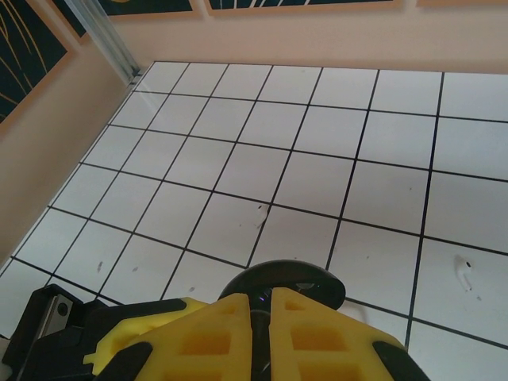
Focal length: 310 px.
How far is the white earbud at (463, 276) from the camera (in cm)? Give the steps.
Physical size ~ 3.4 cm
Opposite edges: (463, 259), (463, 289)
Size in pixels = 289 - 259 = 30 px
Depth = focal length * physical size / size in pixels = 310 * 3.4 / 30 = 35.1 cm
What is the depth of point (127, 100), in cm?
68.2
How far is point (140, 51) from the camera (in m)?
0.726
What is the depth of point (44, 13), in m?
0.584
